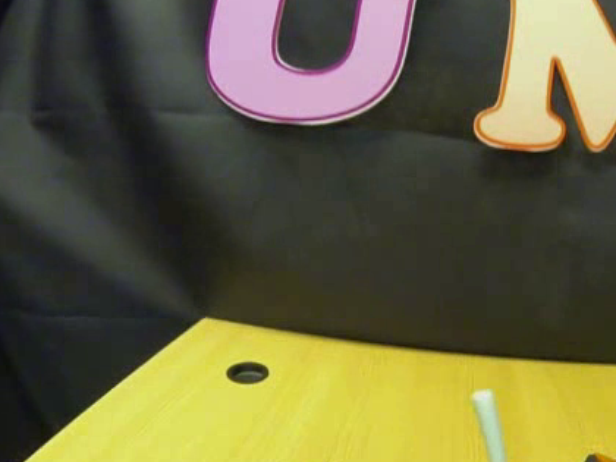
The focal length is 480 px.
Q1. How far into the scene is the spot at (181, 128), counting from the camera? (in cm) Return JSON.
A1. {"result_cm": 59.4}

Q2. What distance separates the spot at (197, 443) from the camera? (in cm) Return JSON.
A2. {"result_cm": 40.7}

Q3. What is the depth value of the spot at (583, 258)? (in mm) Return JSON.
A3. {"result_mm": 537}

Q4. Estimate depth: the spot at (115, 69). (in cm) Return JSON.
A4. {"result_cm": 58.2}

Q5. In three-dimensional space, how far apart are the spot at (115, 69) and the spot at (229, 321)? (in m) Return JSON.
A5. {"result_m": 0.441}

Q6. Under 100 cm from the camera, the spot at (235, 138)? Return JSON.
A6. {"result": true}

